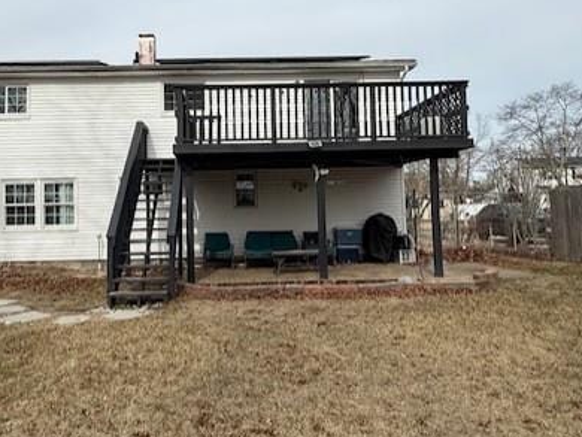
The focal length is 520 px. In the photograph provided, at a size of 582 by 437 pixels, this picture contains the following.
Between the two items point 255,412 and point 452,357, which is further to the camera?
point 452,357

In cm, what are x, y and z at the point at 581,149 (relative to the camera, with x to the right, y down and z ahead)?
(1656, -405, 3203)

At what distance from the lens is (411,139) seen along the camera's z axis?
9.54 m

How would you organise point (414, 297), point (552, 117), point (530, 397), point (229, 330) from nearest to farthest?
point (530, 397), point (229, 330), point (414, 297), point (552, 117)

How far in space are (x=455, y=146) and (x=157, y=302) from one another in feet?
18.9

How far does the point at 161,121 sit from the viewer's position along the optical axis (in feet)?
42.4

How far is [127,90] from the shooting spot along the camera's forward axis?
42.1 ft

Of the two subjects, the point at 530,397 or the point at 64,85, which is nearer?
the point at 530,397

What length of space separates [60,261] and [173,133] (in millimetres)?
4253

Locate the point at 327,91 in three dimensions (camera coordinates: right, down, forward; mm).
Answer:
(659, -2365, 9725)

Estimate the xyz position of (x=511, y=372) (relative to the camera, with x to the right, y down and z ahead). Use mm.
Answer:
(1948, 1363, 5062)

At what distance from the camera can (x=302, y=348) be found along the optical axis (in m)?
5.70

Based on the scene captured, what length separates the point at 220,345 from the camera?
5.72 metres

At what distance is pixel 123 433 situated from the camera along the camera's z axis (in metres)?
3.59

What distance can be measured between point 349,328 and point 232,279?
136 inches

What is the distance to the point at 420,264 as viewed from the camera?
11.7 meters

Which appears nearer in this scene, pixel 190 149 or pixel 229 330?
pixel 229 330

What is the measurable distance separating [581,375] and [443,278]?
452 cm

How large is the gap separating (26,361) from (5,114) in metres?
9.58

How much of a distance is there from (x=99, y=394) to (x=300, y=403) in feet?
5.37

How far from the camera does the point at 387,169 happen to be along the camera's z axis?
529 inches

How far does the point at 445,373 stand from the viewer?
499 cm

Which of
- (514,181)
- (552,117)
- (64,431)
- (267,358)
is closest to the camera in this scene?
(64,431)
